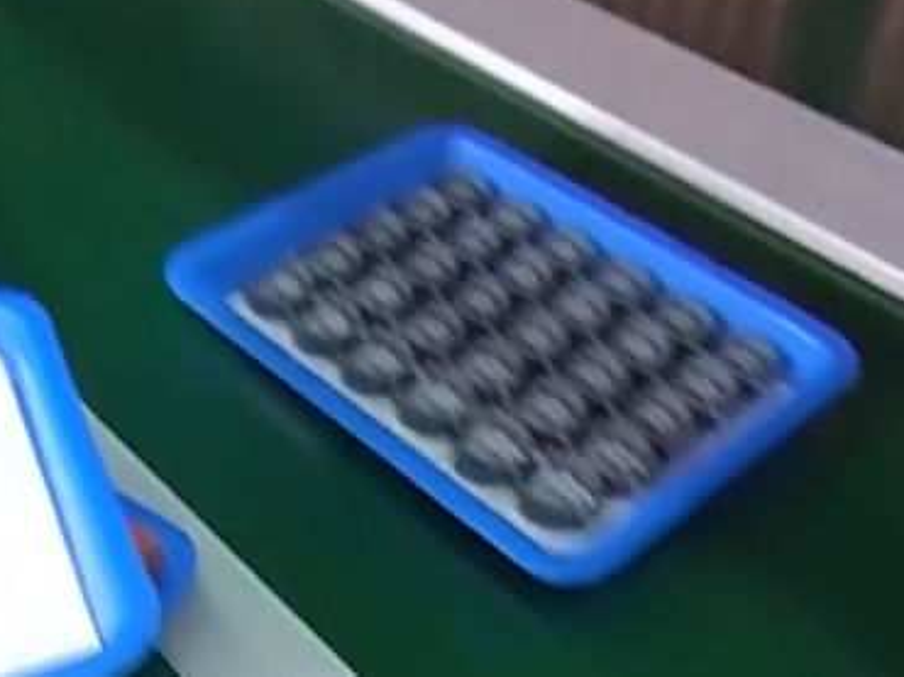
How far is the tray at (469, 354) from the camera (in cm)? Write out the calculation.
Edges: (164, 262), (857, 375)
Real span ≈ 27.3 cm
Span in pixels = √((857 − 164)² + (375 − 262)²) = 702 px
Focal length ≈ 1450 px
Depth = focal length × real span / span in pixels = 1450 × 27.3 / 702 = 56.4 cm
